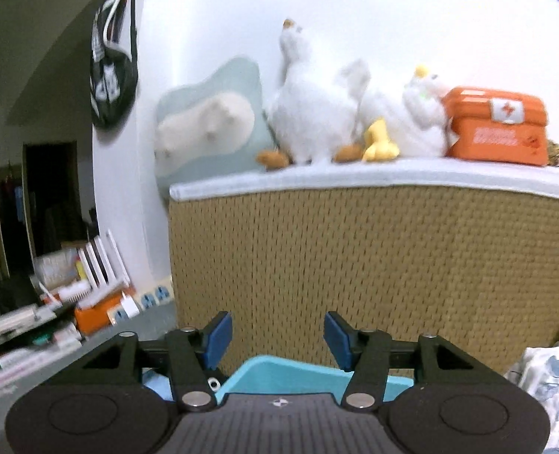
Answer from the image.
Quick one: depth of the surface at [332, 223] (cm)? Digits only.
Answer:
41.2
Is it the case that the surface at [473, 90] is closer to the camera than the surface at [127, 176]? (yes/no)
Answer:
Yes.
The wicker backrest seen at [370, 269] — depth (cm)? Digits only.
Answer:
39.5
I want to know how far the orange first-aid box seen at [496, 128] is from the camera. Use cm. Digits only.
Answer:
31.5
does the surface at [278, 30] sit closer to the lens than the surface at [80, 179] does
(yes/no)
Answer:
Yes.
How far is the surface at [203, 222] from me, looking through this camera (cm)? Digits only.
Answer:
50.8
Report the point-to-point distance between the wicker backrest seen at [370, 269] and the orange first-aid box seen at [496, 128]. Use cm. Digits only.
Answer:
31.5
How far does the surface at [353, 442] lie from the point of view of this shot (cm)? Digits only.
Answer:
3.9
